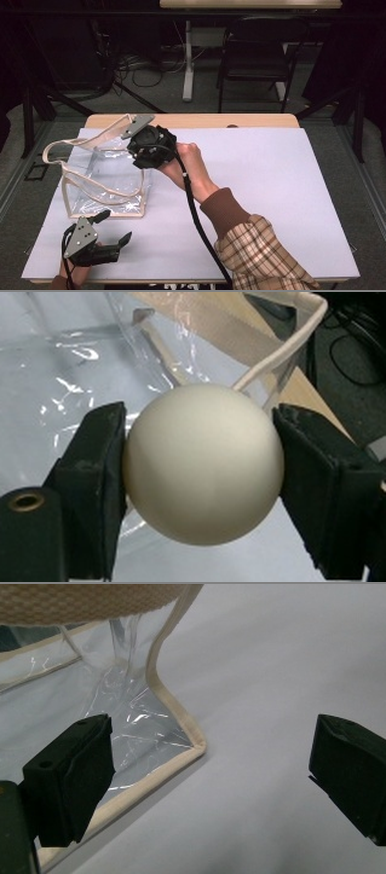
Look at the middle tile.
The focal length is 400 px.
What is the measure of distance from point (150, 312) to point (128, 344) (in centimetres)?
4.2

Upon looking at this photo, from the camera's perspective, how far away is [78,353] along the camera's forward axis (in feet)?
1.230

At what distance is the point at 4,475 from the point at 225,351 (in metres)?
0.189

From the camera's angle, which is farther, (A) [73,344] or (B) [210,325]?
(A) [73,344]

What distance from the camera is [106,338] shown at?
39.5 centimetres

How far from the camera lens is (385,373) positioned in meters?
1.667

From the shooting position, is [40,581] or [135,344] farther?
[135,344]

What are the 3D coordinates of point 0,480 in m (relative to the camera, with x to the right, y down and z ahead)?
(-0.145, 0.033, 0.292)

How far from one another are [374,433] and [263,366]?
56.95 inches

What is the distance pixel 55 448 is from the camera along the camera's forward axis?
0.321m

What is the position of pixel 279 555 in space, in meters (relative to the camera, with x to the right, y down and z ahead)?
(0.075, 0.103, 0.358)

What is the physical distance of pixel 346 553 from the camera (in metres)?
0.076

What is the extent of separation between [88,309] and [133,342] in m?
0.058

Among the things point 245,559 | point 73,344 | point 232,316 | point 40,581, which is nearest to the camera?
point 40,581

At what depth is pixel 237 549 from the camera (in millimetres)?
345

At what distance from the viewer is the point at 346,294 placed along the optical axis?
5.826ft

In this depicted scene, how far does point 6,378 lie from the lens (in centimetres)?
33.2

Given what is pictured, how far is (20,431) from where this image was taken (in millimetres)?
317

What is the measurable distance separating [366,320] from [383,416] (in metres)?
0.522

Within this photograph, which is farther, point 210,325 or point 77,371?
point 77,371

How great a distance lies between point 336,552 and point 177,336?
1.256ft

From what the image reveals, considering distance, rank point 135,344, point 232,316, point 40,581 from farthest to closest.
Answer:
point 135,344 > point 232,316 > point 40,581

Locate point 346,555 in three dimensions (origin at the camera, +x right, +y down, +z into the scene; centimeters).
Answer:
(2.8, 2.2, 7.6)
